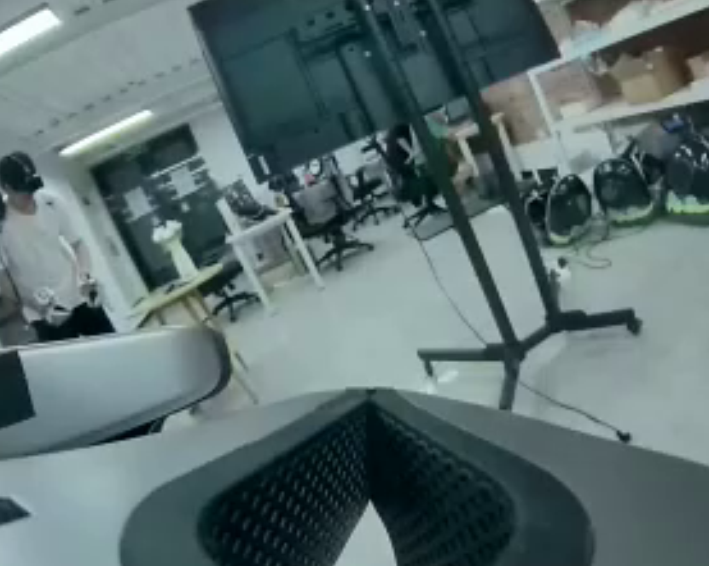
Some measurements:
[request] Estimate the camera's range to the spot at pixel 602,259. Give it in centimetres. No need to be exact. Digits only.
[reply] 176
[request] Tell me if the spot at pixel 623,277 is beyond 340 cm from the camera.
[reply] no
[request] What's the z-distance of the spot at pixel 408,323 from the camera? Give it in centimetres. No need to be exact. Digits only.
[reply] 223
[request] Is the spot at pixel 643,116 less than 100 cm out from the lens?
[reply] no
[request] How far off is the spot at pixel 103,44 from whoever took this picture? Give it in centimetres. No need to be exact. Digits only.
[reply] 276
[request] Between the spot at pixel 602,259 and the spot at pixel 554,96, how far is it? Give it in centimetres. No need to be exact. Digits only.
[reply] 198
